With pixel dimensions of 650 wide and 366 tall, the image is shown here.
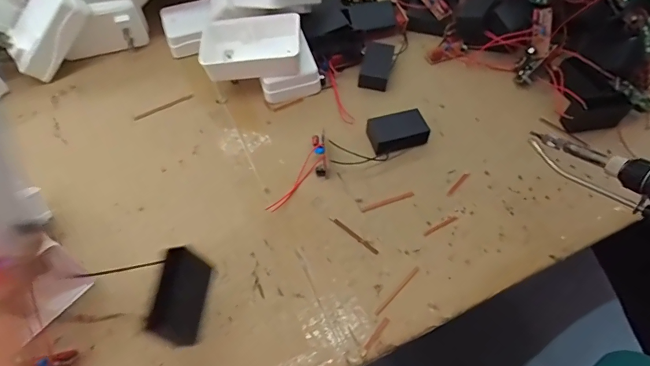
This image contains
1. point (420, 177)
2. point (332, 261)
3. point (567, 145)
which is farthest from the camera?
point (420, 177)

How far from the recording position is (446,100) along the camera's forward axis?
40.4cm

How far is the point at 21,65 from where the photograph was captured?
396 mm

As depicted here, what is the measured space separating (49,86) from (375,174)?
1.092ft

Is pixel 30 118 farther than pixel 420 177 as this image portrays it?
Yes

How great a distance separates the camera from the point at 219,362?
27.6 centimetres

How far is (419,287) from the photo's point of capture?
30.5cm

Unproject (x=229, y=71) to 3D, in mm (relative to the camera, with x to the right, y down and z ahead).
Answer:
(-87, -101, 382)

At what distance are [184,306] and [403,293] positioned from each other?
0.498ft

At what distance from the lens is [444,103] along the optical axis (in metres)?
0.403

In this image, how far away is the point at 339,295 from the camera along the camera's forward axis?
30.2 centimetres

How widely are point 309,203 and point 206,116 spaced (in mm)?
136

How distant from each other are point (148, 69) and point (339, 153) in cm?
23.3

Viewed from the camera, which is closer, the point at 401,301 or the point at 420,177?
the point at 401,301

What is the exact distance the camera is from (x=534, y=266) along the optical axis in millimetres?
317

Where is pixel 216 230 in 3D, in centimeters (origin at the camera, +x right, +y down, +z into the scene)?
(-8.5, 3.7, 33.1)

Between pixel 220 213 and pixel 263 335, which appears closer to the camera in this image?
pixel 263 335

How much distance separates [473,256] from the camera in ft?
1.047

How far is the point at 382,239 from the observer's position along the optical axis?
32.5cm

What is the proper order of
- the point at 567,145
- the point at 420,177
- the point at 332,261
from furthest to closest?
1. the point at 420,177
2. the point at 332,261
3. the point at 567,145

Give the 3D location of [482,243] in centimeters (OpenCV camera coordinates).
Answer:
(12.1, 4.7, 32.4)

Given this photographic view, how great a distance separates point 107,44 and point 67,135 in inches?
4.10

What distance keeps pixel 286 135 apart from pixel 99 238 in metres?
0.172
